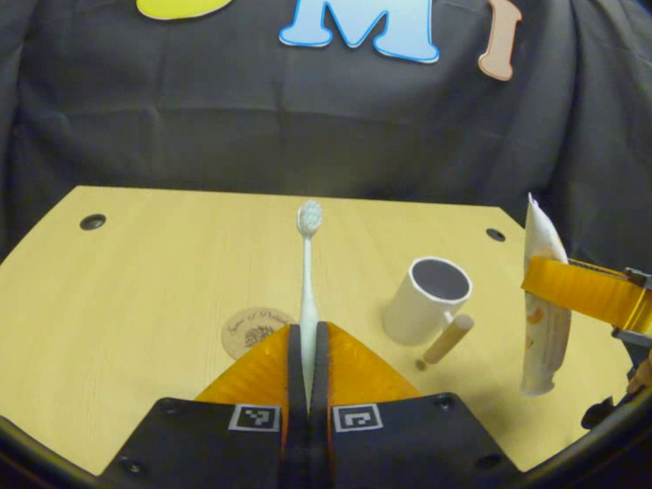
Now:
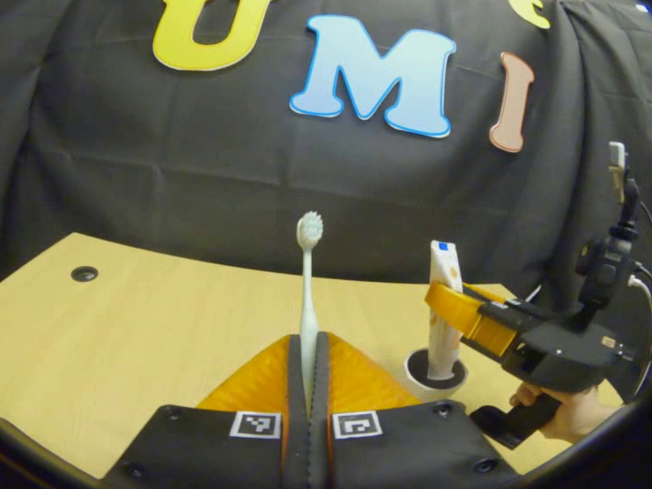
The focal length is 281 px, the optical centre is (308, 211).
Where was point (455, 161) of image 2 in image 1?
[445, 85]
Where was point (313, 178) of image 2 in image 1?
[308, 102]
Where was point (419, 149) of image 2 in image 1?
[410, 73]
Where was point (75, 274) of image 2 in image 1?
[84, 224]
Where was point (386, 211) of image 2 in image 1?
[381, 133]
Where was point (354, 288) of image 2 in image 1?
[355, 207]
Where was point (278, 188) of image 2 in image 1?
[276, 113]
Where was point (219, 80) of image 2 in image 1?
[208, 23]
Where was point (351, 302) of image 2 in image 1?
[354, 219]
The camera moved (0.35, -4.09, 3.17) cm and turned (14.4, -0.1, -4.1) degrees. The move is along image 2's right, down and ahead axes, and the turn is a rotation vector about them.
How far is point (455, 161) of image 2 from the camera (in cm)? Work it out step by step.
Same point in image 1: (445, 85)
Lens distortion: too large to triangulate
Depth ≈ 72.6 cm
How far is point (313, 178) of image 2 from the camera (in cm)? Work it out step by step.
Same point in image 1: (308, 102)
Lens distortion: too large to triangulate
Depth ≈ 72.8 cm
